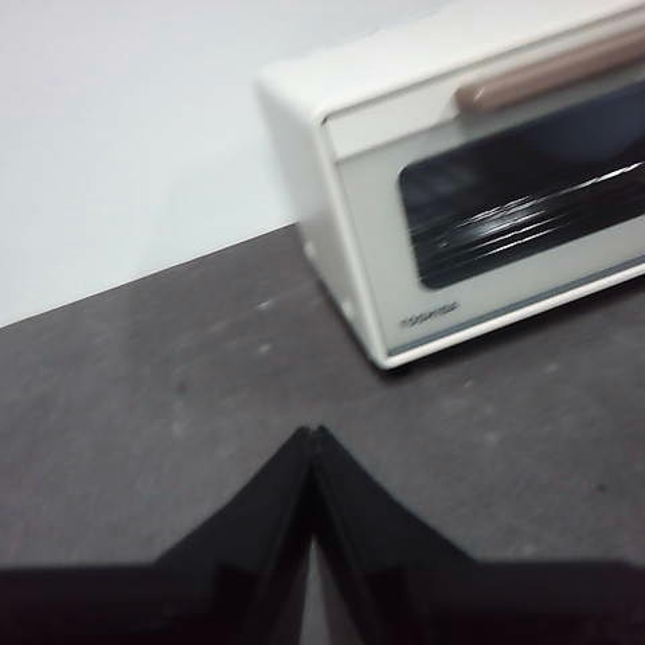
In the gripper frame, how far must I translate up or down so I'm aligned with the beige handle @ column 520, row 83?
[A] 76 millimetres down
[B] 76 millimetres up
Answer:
[B]
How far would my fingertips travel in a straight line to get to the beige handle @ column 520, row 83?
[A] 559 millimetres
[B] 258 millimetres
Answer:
[B]
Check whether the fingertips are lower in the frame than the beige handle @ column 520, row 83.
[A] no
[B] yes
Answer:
[B]
